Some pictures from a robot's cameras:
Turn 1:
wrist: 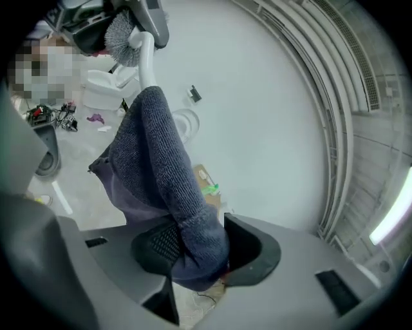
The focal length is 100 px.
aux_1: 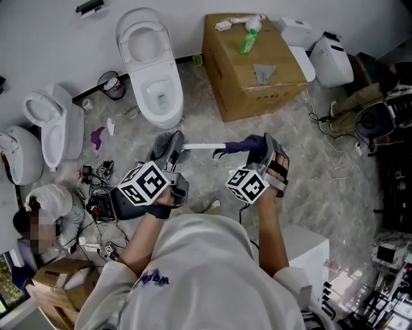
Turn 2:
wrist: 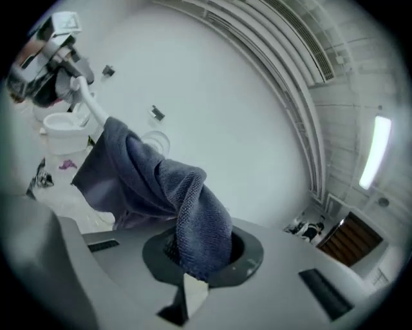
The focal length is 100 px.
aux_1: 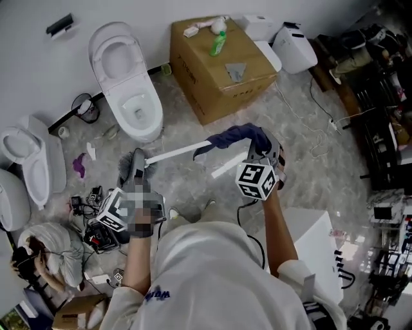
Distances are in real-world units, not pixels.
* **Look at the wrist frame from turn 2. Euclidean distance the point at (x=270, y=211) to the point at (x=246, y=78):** 2.61 meters
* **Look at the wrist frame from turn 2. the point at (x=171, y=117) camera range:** 1.07 meters
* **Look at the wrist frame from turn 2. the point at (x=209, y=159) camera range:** 1.30 meters
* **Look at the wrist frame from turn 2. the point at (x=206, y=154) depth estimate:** 1.27 meters
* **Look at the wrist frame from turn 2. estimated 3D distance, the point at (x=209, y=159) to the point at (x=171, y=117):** 0.72 meters
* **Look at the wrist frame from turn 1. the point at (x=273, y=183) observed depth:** 1.28 meters
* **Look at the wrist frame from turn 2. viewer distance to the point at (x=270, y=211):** 1.91 meters
